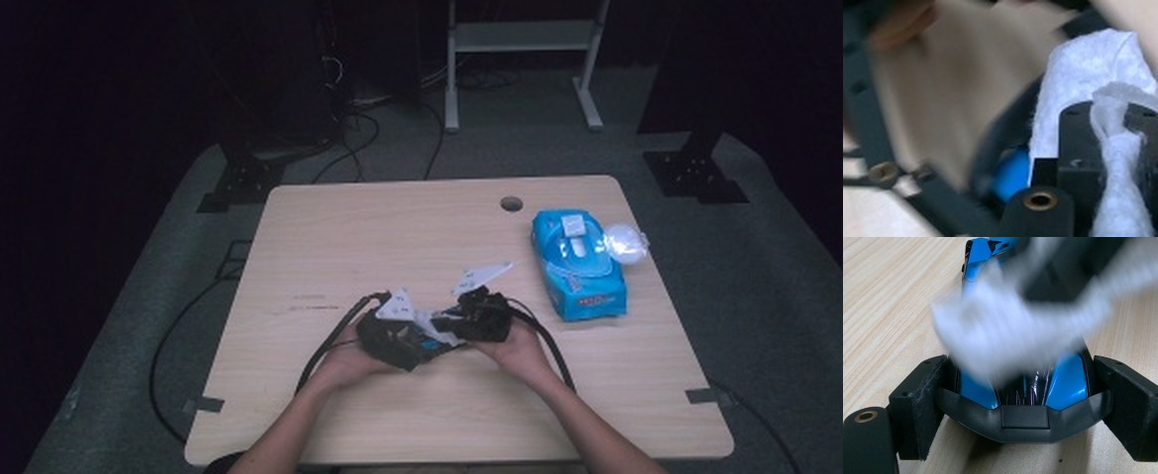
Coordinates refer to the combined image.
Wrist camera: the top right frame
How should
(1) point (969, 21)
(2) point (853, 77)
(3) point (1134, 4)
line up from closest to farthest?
(2) point (853, 77), (3) point (1134, 4), (1) point (969, 21)

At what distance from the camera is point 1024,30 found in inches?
8.06

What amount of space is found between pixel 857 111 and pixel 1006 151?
0.05 m

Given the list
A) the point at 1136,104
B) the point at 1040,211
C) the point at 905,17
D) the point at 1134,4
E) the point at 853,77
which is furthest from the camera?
the point at 1134,4

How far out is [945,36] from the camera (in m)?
0.22

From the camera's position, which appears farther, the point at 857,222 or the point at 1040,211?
the point at 857,222

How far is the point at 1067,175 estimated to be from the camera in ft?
0.24

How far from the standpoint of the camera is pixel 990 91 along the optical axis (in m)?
0.19

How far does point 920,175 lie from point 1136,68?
0.219 ft

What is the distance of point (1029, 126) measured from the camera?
138 millimetres

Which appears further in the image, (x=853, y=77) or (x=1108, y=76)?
(x=853, y=77)

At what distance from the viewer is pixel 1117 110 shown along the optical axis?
8.9cm

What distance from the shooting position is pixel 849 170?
0.19 m

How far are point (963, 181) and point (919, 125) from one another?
0.04m

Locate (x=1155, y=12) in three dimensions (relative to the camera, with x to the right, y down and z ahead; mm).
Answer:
(76, -52, 189)

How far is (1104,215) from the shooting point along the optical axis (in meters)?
0.07

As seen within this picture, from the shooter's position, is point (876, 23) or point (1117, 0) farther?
point (1117, 0)

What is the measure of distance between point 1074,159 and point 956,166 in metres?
0.11

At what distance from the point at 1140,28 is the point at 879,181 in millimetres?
133

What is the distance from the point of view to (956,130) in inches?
7.28

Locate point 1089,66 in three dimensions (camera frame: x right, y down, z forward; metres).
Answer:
(0.022, -0.013, 0.100)

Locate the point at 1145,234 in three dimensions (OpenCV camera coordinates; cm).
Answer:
(2.5, 2.0, 6.8)

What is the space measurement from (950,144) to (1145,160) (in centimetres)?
11.7
